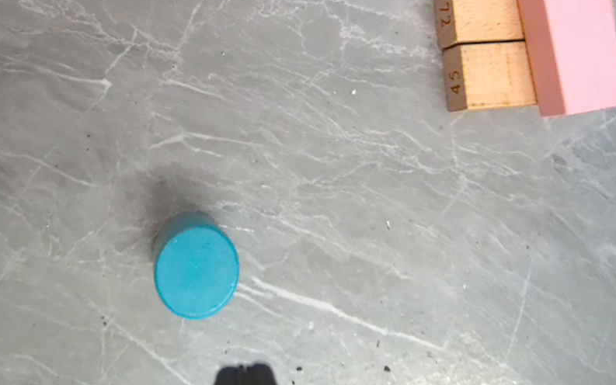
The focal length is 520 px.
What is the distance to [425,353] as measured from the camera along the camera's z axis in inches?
9.18

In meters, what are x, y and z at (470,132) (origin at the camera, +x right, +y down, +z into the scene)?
(0.068, -0.026, 0.234)

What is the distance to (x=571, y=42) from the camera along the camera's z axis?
210mm

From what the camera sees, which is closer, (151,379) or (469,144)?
(151,379)

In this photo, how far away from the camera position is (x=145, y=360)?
20.2cm

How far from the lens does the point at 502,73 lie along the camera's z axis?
0.220 metres

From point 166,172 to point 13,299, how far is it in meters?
0.069

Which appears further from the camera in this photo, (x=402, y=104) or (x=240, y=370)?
(x=402, y=104)

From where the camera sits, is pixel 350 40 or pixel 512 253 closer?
pixel 350 40

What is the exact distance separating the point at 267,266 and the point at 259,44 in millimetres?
83

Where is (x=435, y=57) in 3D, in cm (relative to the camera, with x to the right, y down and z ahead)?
(5.4, -5.6, 22.8)

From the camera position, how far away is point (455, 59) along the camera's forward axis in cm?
21.9

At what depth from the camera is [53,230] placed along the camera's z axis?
0.621 ft

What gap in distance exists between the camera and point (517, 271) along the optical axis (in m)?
0.243

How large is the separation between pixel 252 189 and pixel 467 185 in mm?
93

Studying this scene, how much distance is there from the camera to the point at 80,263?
19.3cm

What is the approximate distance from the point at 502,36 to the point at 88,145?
0.562 ft
